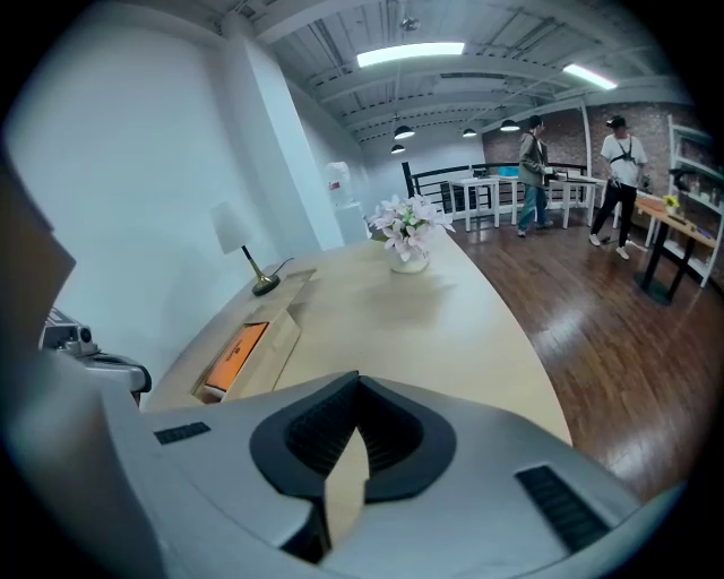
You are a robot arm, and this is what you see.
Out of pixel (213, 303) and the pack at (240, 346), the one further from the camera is pixel (213, 303).
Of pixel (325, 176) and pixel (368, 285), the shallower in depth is pixel (368, 285).
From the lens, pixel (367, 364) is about 27.3 cm away.
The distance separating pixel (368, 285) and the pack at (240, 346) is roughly 33.9 cm.
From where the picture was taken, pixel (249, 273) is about 87.4 cm away.
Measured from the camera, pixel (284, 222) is 111.8 cm away.
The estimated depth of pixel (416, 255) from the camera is 42.9 cm.
